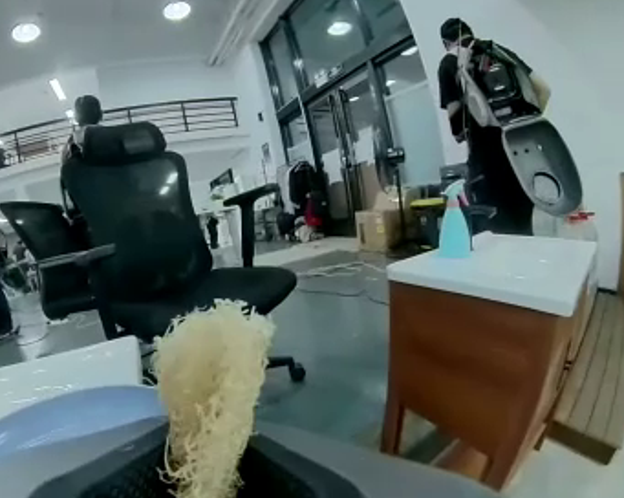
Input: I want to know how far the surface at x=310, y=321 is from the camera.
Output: About 1.63 metres.
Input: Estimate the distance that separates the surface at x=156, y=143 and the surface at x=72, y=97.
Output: About 5.74 metres.
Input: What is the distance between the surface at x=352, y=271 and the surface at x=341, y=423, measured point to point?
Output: About 1.86 metres.
